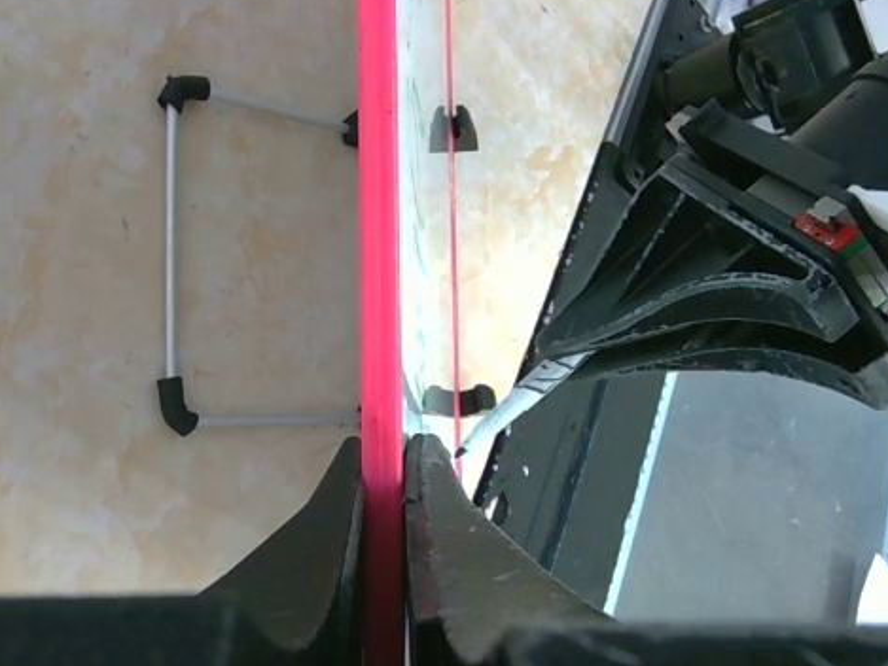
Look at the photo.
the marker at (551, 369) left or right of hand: right
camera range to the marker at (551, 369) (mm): 318
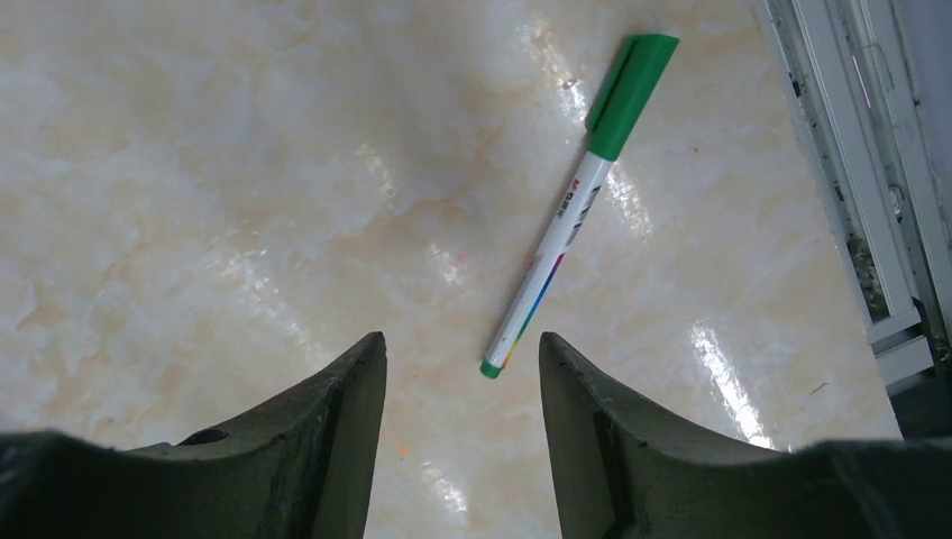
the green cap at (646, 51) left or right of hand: right
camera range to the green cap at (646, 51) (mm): 153
